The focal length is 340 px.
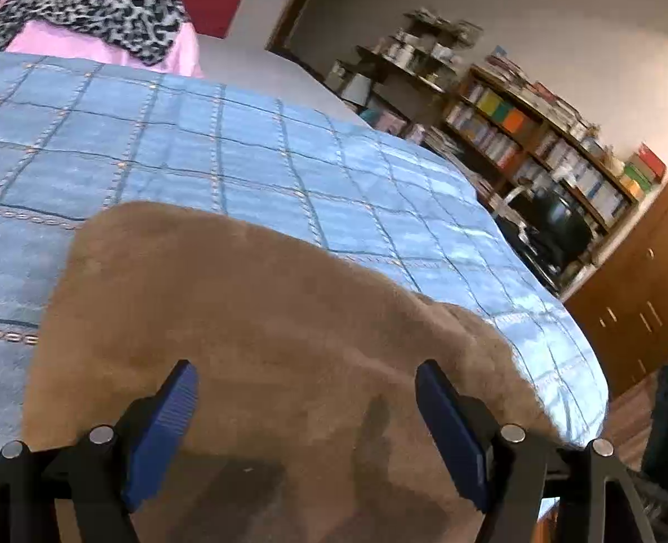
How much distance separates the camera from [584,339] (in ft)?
2.084

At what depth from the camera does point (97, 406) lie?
0.358 ft

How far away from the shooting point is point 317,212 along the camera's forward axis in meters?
0.496

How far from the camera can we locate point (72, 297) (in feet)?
0.466

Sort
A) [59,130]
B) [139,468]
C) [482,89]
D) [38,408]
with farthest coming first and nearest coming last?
[482,89], [59,130], [38,408], [139,468]

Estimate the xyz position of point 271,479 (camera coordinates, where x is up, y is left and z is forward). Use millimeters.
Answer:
(-86, 24, 121)

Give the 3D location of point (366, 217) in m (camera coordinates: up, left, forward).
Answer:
(0.090, -0.054, 0.562)

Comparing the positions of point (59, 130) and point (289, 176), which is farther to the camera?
point (289, 176)

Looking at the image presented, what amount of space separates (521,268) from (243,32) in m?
3.743

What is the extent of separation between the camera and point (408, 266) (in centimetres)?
51.5

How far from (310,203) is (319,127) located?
12.33 inches

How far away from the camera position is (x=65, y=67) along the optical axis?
39.8 cm

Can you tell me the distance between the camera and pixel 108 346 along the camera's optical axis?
0.133 metres

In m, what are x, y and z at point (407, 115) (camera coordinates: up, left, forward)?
(1.547, -0.760, 3.125)

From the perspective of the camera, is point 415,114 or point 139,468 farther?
point 415,114

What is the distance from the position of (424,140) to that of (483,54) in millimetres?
1061

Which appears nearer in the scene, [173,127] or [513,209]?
[173,127]

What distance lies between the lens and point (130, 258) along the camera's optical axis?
17.1 centimetres

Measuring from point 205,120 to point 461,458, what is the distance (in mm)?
609

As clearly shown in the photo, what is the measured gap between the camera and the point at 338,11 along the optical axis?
3.780 m

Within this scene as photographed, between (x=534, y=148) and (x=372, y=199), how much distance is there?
2155 mm

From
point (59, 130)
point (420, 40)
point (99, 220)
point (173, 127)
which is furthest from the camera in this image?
point (420, 40)

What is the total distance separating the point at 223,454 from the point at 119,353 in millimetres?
67
